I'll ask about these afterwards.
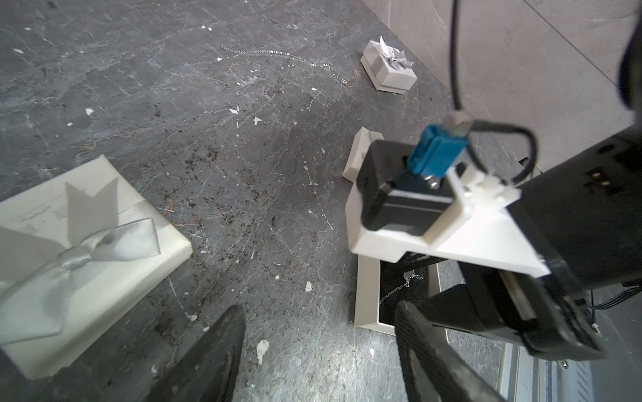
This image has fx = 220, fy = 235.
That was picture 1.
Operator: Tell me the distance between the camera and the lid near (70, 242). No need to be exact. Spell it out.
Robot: eleven centimetres
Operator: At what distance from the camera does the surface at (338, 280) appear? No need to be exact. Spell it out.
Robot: twenty centimetres
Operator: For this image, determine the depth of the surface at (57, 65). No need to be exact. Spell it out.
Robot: eighteen centimetres
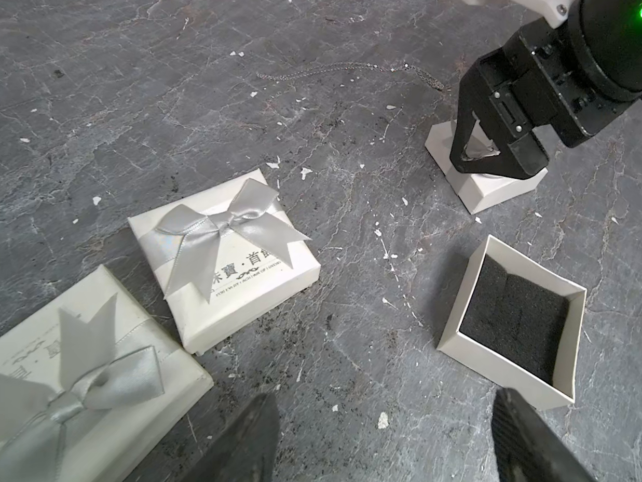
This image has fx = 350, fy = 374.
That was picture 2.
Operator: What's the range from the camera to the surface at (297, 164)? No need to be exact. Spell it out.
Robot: twenty-eight centimetres
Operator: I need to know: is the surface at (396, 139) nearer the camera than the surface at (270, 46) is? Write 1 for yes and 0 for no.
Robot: 1
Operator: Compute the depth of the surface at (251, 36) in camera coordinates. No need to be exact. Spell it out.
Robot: thirty-five centimetres
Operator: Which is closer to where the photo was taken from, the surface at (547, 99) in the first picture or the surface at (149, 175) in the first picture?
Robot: the surface at (149, 175) in the first picture
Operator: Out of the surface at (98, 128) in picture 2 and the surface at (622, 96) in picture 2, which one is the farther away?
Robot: the surface at (98, 128) in picture 2
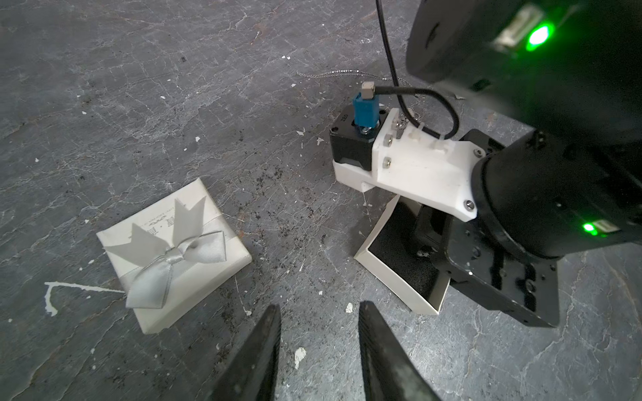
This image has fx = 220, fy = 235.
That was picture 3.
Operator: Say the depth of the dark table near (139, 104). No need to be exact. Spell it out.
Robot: twenty-five centimetres
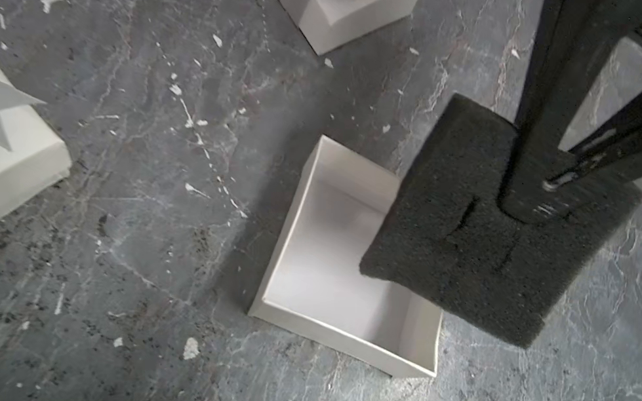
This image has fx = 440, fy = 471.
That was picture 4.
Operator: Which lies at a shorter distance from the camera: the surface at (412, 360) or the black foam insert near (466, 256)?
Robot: the black foam insert near (466, 256)
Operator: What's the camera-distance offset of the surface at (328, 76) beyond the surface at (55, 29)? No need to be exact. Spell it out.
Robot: four centimetres
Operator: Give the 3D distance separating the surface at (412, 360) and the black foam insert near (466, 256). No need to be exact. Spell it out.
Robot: seven centimetres
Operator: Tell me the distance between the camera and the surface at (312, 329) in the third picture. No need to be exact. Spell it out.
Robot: eighteen centimetres
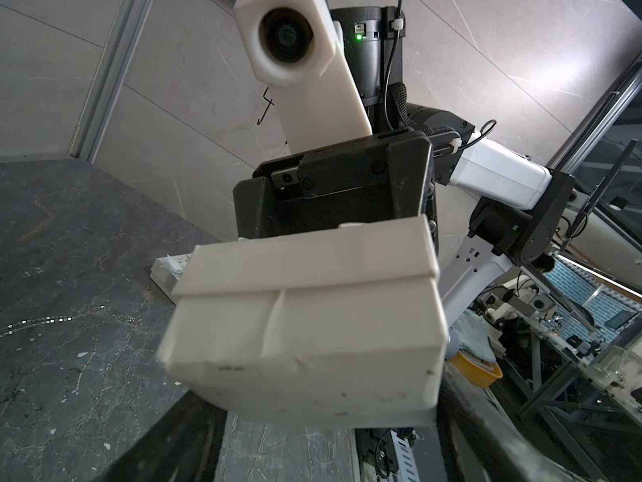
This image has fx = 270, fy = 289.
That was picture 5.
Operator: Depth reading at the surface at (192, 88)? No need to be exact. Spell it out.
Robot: sixty-four centimetres
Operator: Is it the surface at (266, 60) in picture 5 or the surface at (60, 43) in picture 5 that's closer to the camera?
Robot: the surface at (266, 60) in picture 5
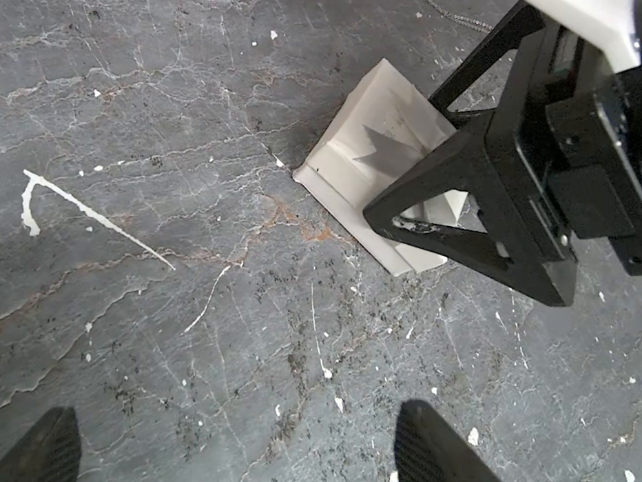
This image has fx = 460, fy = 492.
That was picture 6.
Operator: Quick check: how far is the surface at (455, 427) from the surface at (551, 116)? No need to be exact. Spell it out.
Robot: fifteen centimetres
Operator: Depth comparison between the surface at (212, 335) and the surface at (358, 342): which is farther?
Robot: the surface at (358, 342)
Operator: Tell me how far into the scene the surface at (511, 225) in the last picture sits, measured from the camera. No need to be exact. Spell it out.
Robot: sixteen centimetres
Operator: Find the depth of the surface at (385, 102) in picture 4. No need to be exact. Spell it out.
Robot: twenty-five centimetres
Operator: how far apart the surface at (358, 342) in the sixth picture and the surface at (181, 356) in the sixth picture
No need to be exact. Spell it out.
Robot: nine centimetres
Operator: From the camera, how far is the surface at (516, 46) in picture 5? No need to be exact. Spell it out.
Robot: fifty-eight centimetres
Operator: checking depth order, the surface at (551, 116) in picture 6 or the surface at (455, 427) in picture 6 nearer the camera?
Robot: the surface at (551, 116) in picture 6
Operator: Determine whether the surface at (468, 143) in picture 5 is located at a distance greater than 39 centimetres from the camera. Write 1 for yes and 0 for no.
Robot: 0
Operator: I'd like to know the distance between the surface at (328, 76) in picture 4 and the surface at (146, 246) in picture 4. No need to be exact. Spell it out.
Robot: thirteen centimetres
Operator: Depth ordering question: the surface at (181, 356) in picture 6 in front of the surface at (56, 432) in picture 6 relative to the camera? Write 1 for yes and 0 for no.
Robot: 0
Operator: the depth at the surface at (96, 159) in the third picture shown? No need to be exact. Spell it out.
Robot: twenty-one centimetres
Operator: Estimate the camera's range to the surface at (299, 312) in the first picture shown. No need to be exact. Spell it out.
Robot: eighteen centimetres
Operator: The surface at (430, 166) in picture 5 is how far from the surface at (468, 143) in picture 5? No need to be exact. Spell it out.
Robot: nineteen centimetres
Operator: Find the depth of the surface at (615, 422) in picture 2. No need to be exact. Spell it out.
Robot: twenty centimetres
